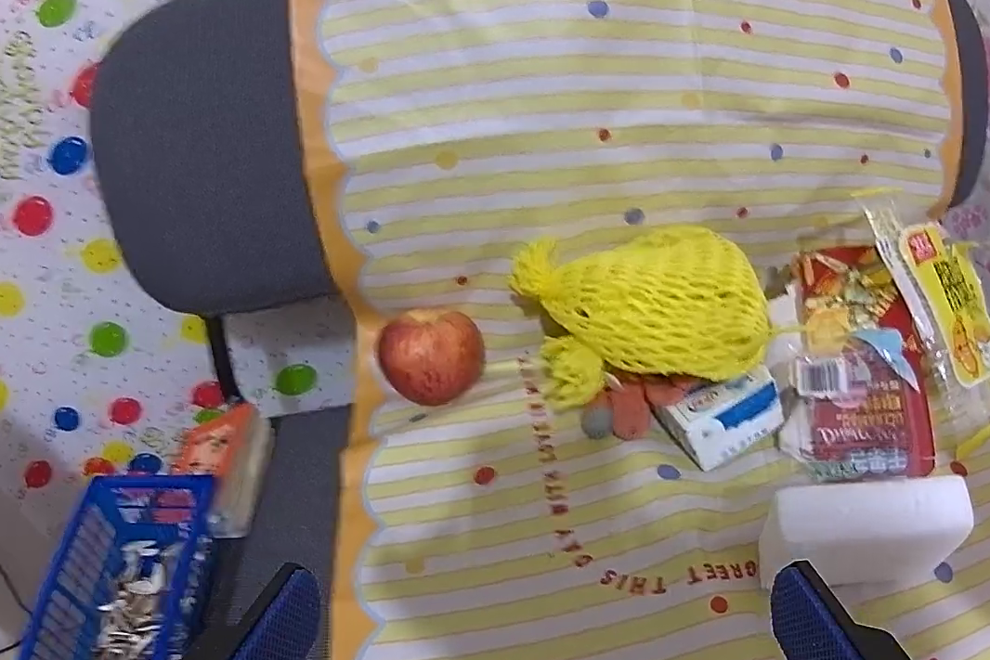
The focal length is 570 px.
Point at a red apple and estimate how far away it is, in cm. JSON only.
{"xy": [432, 353], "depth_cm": 39.6}
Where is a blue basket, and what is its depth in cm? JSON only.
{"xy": [117, 594], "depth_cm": 28.0}
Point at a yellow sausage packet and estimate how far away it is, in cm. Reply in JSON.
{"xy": [952, 307], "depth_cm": 34.0}
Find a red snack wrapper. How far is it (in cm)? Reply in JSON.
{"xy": [866, 373], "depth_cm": 32.2}
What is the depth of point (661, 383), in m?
0.353
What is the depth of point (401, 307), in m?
0.439
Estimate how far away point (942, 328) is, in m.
0.336
